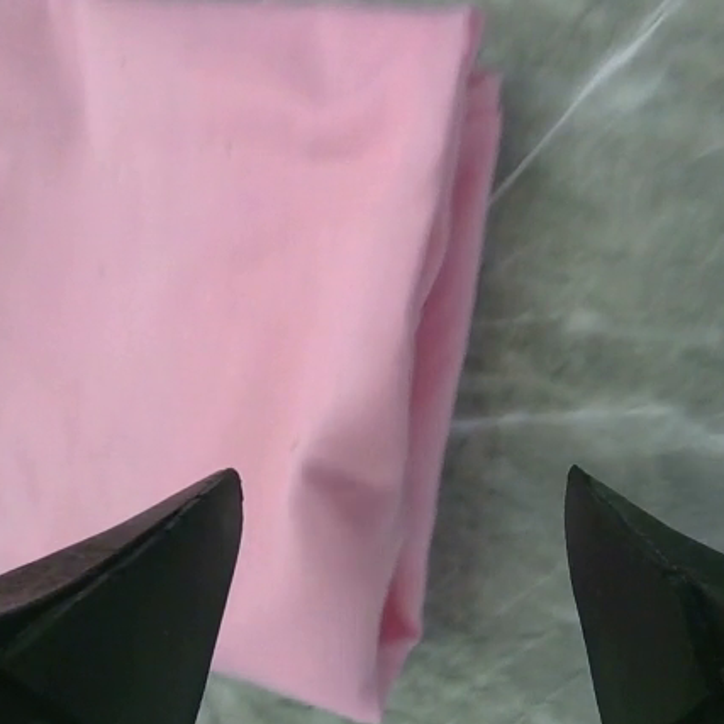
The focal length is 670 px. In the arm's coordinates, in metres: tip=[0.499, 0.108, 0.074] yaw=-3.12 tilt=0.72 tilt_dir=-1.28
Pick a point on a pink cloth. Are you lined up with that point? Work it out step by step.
Pink cloth: pixel (175, 233)
Where the gripper would land if lowered vertically: (441, 440)
Offset right in the image ≈ -0.077 m
Offset up in the image ≈ 0.059 m
Image right, in the arm's axes = (cos(yaw), sin(yaw)) = (cos(-3.12), sin(-3.12)) = (-1.000, -0.022)
Image up, in the arm's axes = (-sin(yaw), cos(yaw)) = (0.022, -1.000)
Move = offset right × image right + offset up × image up = -0.077 × (-1.000, -0.022) + 0.059 × (0.022, -1.000) = (0.078, -0.057) m
Goal = tip + move = (0.499, 0.108) + (0.078, -0.057) = (0.577, 0.051) m
Distance to move = √(0.078² + (-0.057)²) = 0.097 m
Lined up (within 0.02 m)? 0.097 ≥ 0.02, so no
